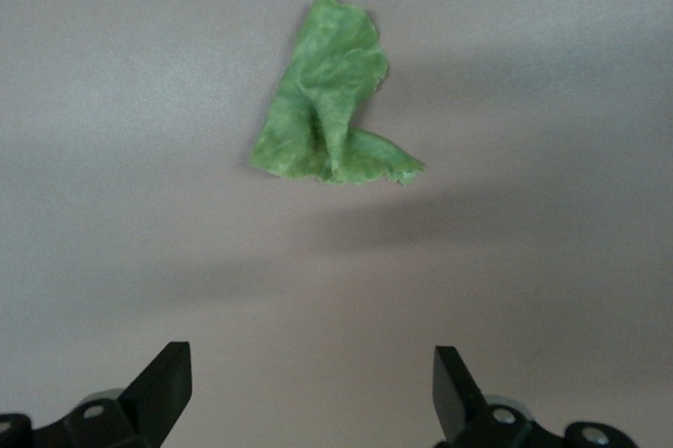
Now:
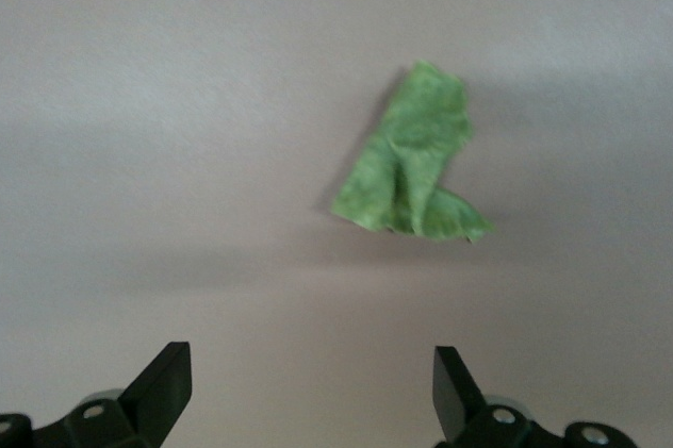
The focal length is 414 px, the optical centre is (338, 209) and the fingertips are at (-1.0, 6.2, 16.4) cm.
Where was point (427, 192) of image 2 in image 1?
[342, 133]
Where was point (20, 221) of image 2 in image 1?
out of view
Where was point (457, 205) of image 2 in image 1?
[381, 147]
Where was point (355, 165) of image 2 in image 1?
[268, 114]
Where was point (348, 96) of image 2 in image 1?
[254, 42]
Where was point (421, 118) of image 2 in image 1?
[327, 56]
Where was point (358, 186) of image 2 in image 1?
[271, 135]
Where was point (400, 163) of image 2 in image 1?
[313, 106]
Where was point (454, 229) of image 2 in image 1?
[378, 171]
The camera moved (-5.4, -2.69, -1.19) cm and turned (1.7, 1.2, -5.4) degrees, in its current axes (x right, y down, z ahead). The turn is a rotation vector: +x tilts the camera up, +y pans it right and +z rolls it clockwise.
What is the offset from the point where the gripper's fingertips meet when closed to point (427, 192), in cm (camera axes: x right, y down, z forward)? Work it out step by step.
In image 1: (342, 133)
Lens distortion: small
Corrected for the turn = (342, 133) rotated by (-1.7, -1.2, 5.4) degrees = (340, 146)
Disparity in x = 340 - 427 = -87 px
Pixels from centre = 340 - 338 = 2 px
Depth = (focal length · move right - pixels from centre · move ahead) / disparity = (414 · (-5.4) - 2 · (-1.19)) / (-87) = (-2235.6 - (-2.38)) / (-87) = -2233.22 / (-87) = 25.7 cm
Right of the camera = (x - centre x) · depth / focal length = (427 - 338) · 25.7 / 414 = 5.5 cm
Down from the camera = (y - centre y) · depth / focal length = (192 - 209) · 25.7 / 414 = -1.1 cm
From the fingertips = (right, down, depth) - fingertips = (5.5, -1.1, 25.7) - (-1.0, 6.2, 16.4) = (6.5, -7.3, 9.3) cm
Would the fingertips close on that exact spot? no
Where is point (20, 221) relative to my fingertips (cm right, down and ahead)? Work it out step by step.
In image 1: out of view, so can't triangulate
Estimated depth ≈ 29.4 cm
Right of the camera ≈ -22.9 cm
Down from the camera ≈ 0.9 cm
From the fingertips = (right, down, depth) - fingertips = (-22.9, 0.9, 29.4) - (-1.0, 6.2, 16.4) = (-21.9, -5.3, 13.0) cm
Would the fingertips close on that exact spot? no
